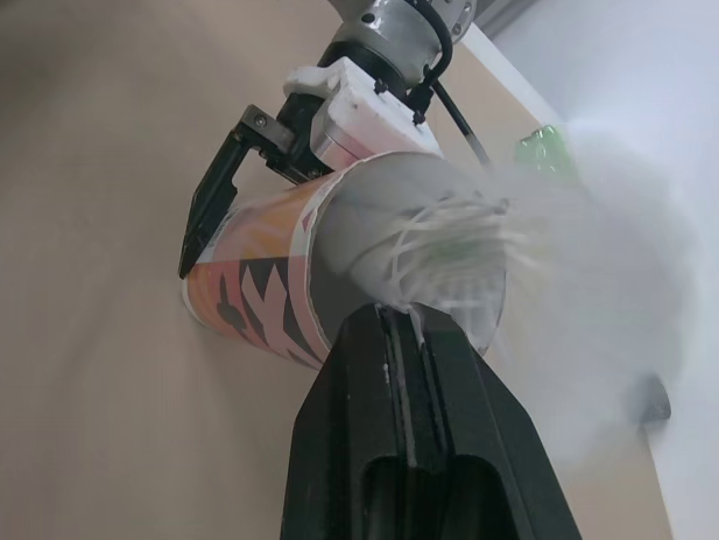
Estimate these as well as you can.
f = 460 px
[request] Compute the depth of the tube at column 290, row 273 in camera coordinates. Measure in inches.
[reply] 4.6
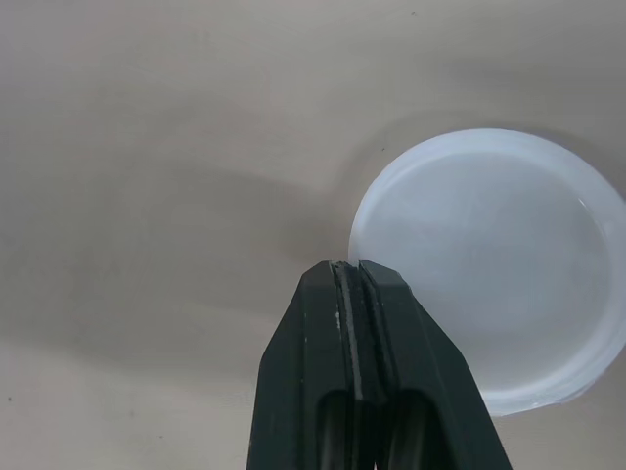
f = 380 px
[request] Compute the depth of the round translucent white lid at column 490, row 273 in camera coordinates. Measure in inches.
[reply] 4.0
